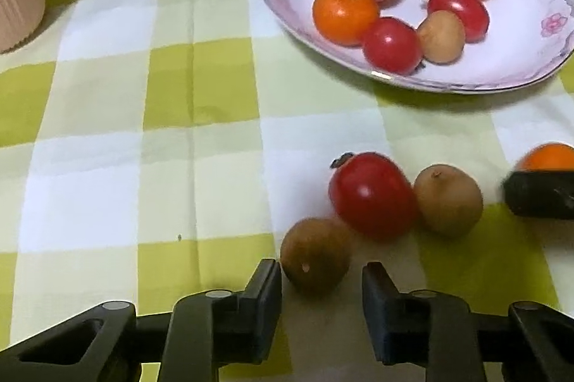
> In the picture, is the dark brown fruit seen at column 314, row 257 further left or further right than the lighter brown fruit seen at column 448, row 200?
Left.
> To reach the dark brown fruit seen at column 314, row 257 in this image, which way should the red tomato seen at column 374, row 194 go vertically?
Down.
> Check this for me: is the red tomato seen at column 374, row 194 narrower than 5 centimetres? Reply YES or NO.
YES.
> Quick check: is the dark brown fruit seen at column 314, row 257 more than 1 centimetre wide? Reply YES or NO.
YES.
